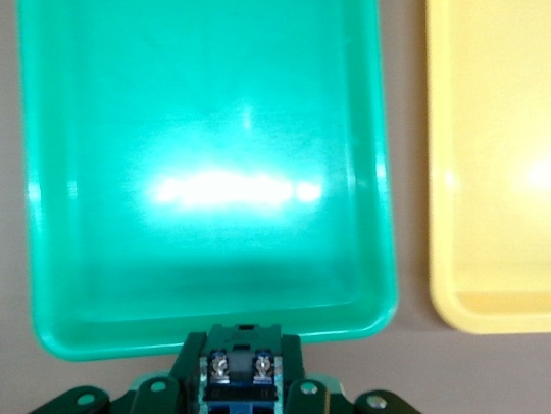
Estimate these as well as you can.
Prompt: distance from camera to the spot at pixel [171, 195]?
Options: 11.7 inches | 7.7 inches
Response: 11.7 inches

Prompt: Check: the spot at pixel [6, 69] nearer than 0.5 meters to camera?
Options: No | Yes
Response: Yes

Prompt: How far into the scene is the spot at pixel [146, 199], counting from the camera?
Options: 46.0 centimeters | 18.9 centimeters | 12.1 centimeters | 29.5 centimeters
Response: 29.5 centimeters

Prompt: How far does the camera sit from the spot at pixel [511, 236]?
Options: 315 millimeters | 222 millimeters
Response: 315 millimeters

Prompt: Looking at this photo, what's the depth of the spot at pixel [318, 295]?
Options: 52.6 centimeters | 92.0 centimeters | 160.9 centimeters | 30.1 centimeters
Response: 30.1 centimeters

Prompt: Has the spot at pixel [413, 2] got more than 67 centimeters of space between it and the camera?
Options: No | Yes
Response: No

